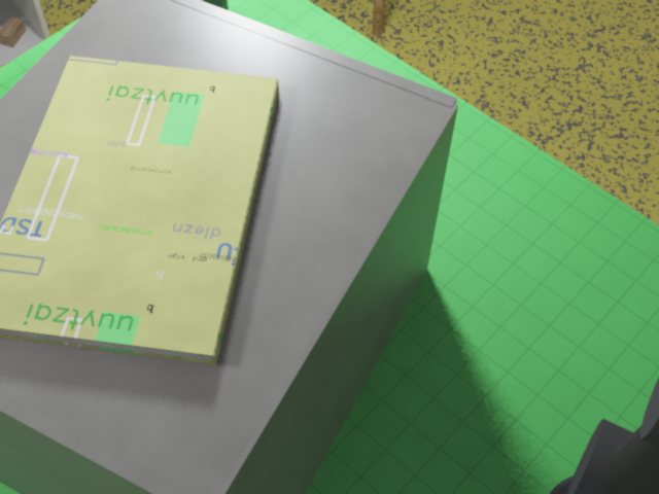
- range offset pixel [570, 222] behind pixel [180, 492]: 40.5 cm
- extra camera distance pixel [23, 56] compared to the book seen at [135, 209]: 43.0 cm
- farther target (pixel [267, 167], pixel [543, 167]): pixel [543, 167]
- shallower of pixel [304, 26] and pixel [586, 462]: pixel [586, 462]
- straight-line distance the book seen at [135, 209] to pixel [570, 222]: 48.8 cm
- range pixel [586, 462] to pixel [543, 167]: 41.3 cm
